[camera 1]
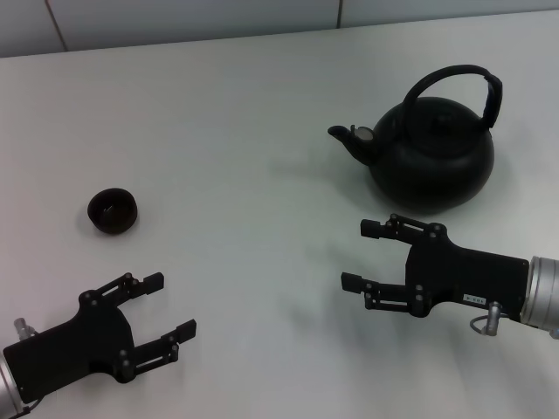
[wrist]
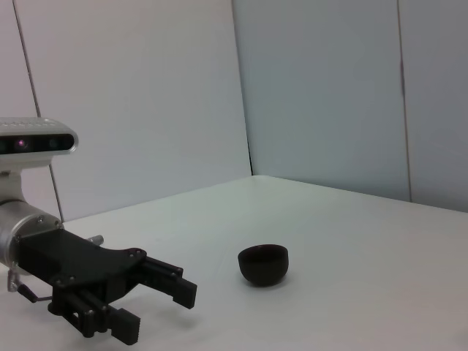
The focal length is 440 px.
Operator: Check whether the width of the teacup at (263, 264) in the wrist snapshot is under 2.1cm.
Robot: no
